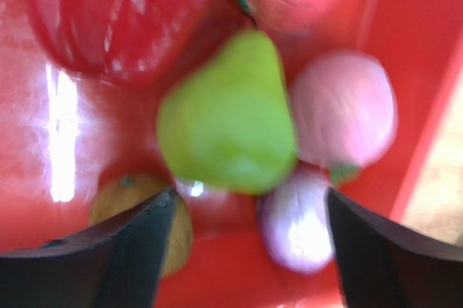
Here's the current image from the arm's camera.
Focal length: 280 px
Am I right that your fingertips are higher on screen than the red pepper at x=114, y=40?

no

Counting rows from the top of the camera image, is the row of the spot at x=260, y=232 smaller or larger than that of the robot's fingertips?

larger

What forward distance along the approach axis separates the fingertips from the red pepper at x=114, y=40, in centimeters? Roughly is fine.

2 cm

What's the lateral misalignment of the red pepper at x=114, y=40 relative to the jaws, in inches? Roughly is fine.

left by 2 in

